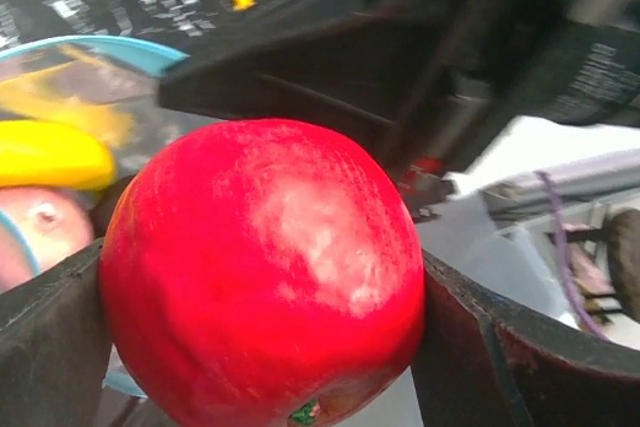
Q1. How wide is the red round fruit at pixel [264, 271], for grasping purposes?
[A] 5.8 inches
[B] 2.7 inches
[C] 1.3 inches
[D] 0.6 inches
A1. B

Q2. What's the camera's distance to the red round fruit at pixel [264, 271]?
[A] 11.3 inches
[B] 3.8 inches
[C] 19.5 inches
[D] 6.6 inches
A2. B

